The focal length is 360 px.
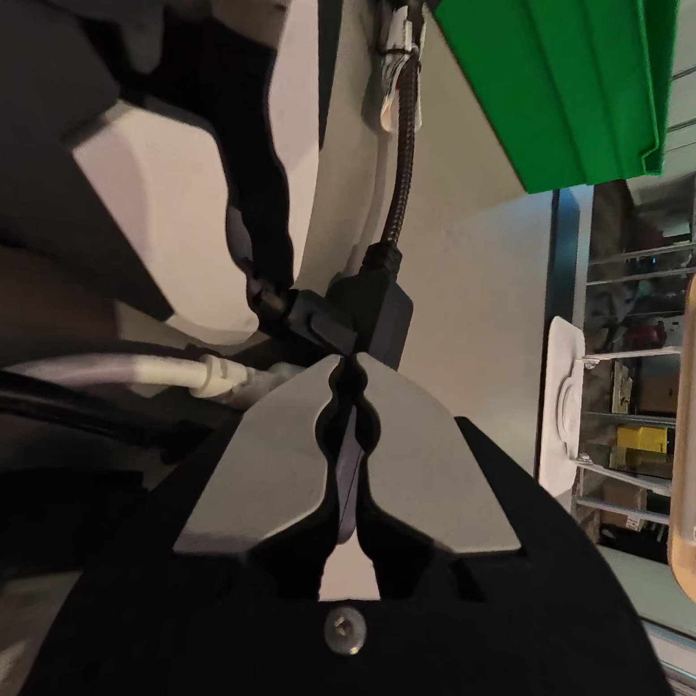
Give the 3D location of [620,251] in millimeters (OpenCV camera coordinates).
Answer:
(3181, -1087, 4306)

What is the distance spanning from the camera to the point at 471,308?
11.61 inches

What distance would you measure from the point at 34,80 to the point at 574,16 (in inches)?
11.64

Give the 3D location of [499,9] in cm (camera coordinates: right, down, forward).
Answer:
(9.2, -20.3, 23.8)

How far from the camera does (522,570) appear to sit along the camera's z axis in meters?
0.058

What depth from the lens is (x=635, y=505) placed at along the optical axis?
12.792ft

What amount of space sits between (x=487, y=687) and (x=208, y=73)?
0.390 ft

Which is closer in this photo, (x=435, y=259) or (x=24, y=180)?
(x=24, y=180)

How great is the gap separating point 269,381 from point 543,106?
0.301 m

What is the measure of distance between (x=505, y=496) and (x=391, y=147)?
21.2 centimetres

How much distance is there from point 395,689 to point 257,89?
0.108 meters

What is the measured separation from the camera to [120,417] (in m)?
0.093

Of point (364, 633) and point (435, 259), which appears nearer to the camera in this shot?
point (364, 633)

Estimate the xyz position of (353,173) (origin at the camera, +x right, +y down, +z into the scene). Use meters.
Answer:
(0.003, -0.091, 0.201)

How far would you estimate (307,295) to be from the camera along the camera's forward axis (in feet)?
0.453

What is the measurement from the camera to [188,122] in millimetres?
69

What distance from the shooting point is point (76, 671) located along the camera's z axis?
4.6cm

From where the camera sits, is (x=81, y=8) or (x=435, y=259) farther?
(x=435, y=259)

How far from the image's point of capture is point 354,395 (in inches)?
4.90

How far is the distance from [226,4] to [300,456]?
0.310 feet

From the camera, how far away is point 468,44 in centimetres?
26.3
